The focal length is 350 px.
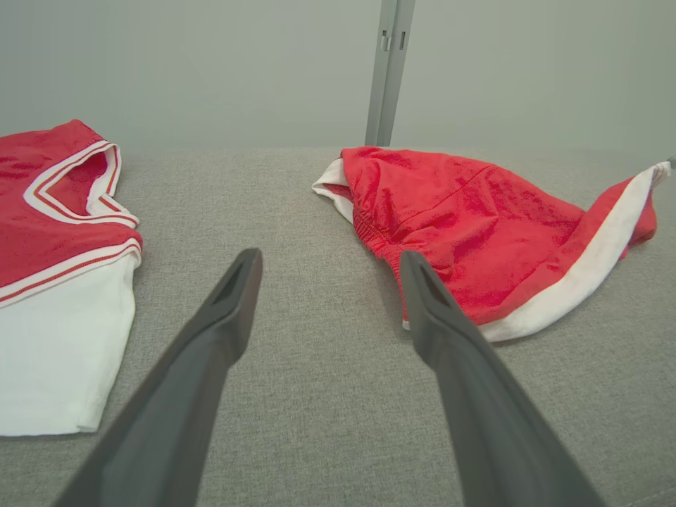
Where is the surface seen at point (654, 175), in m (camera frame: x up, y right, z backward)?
(0.071, 0.289, -0.313)

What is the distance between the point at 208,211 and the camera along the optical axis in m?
0.323

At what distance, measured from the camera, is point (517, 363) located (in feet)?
0.763

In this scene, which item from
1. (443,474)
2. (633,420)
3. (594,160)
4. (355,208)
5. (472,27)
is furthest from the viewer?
(472,27)

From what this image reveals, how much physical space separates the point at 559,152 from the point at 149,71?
2.536 feet

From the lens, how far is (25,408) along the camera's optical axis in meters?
0.171

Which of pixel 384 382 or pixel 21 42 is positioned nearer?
pixel 384 382

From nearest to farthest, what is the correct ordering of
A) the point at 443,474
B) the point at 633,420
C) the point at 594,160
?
the point at 443,474 → the point at 633,420 → the point at 594,160

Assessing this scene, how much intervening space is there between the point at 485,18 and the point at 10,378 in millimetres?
965

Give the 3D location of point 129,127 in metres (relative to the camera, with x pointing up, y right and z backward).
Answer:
(0.274, -0.451, -0.707)

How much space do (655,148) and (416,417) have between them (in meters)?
1.314

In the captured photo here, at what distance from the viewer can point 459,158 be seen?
33.9 cm

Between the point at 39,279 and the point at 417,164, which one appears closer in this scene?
the point at 39,279

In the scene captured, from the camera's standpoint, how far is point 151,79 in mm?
662

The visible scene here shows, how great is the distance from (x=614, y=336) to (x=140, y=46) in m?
0.834

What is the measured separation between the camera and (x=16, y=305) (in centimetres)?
21.2

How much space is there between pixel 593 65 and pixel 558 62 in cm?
10.5

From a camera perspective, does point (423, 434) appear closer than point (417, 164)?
Yes

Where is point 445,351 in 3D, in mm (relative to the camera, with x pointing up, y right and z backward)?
(-21, 23, -76)

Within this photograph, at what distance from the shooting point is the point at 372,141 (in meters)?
0.848

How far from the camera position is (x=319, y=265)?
0.910ft

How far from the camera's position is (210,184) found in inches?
14.54

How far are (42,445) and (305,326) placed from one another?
0.156 m
